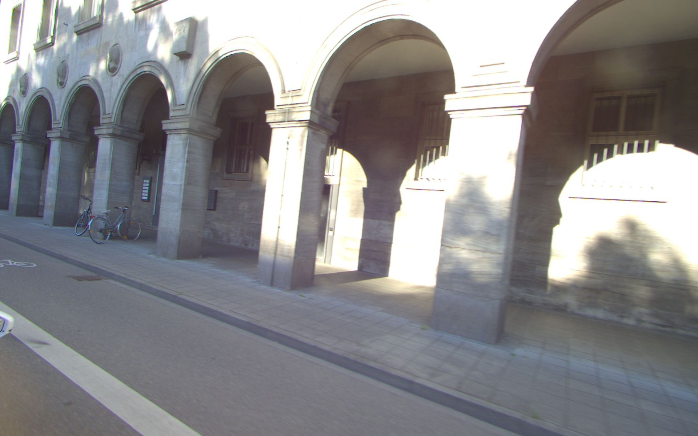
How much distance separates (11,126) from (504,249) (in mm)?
21795

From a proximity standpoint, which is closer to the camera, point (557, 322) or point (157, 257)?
point (557, 322)

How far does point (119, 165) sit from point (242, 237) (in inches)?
164

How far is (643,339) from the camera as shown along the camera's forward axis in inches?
233

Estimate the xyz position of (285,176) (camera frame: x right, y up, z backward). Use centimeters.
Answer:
(-125, 95, -690)

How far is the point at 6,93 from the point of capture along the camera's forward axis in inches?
616

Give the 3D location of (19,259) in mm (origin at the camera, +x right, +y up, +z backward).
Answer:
(-6912, -635, -7489)

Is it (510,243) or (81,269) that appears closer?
(510,243)

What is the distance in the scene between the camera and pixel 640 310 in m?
6.70

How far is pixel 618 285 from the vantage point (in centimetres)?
688

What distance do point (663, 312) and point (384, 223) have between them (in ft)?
19.4

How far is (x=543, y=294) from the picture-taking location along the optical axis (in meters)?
7.53

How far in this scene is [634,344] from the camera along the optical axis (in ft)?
18.1

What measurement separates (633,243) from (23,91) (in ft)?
67.9

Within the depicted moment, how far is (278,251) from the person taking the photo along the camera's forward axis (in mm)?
6871

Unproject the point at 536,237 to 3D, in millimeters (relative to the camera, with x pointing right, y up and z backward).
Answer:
(3976, -207, -7675)

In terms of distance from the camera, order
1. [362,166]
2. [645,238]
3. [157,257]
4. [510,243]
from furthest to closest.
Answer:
[362,166], [157,257], [645,238], [510,243]

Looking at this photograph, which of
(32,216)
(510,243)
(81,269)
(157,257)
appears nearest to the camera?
(510,243)

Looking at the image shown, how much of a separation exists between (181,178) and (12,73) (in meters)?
13.3

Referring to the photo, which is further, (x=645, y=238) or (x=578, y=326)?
(x=645, y=238)

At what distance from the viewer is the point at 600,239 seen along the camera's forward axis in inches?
279

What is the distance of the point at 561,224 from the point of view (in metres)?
7.44

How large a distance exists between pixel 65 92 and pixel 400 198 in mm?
12108
